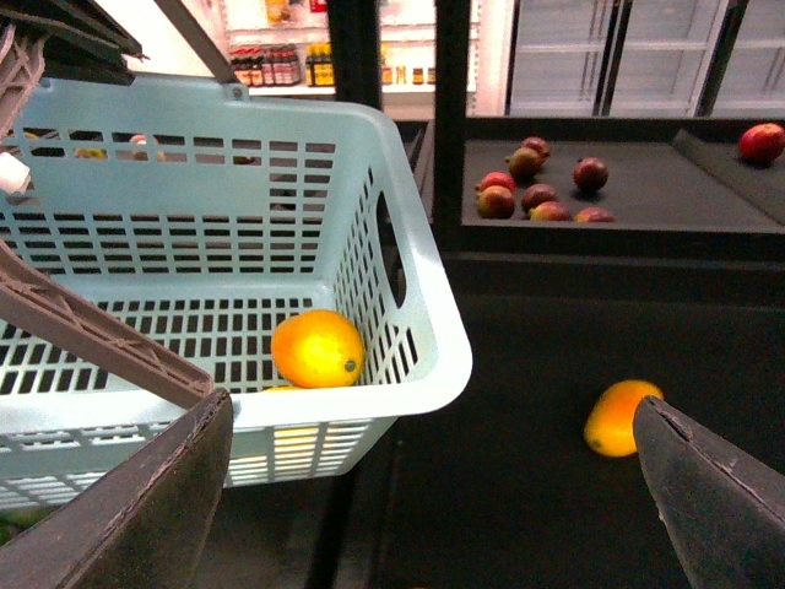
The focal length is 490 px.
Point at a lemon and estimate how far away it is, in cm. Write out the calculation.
Position in the image: (317, 349)
Edge pixels: (271, 348), (363, 348)
Size in the image = 363 - 271 = 92 px
Actual size ≈ 7.2 cm
Depth = focal length × actual size / size in the image = 490 × 7.2 / 92 = 38.3 cm
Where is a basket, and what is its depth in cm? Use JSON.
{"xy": [214, 230], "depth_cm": 46.1}
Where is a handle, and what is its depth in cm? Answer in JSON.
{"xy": [37, 306], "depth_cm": 15.3}
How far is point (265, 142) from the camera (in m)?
0.41
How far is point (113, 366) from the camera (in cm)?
17.5
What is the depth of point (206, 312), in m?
0.47
